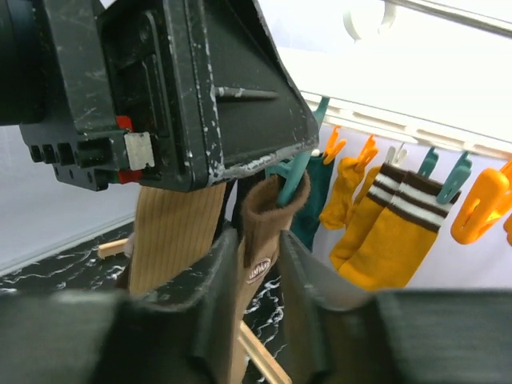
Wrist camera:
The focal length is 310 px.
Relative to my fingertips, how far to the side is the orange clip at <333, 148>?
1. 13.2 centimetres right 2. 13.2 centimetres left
1. 13.2 centimetres right

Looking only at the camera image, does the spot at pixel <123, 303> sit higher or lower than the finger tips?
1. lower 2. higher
1. lower

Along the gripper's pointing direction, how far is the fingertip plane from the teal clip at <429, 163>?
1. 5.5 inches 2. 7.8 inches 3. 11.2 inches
2. 7.8 inches

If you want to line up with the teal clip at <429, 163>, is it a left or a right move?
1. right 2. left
1. right

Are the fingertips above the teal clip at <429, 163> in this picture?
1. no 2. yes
1. no

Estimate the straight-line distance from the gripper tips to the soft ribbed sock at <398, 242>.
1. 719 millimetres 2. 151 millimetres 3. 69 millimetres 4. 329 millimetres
4. 329 millimetres

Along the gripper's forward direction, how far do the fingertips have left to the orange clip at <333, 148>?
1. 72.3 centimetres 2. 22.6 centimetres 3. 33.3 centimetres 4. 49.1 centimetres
3. 33.3 centimetres

